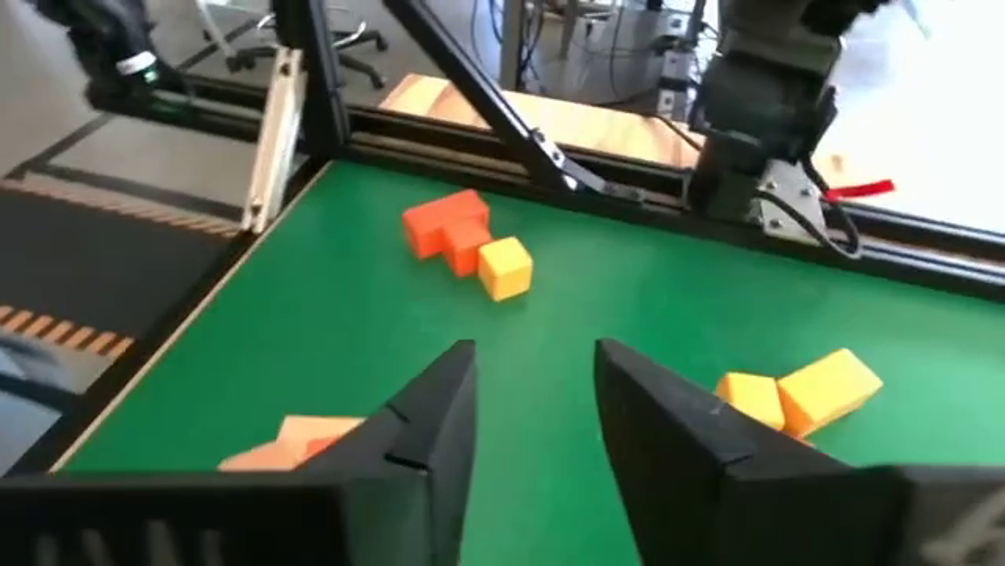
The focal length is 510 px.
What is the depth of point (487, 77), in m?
0.389
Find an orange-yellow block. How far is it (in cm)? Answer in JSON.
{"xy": [833, 385], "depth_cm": 29.9}
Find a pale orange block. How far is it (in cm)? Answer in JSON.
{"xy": [270, 456], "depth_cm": 23.1}
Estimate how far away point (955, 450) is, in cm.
30.6
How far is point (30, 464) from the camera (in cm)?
28.4
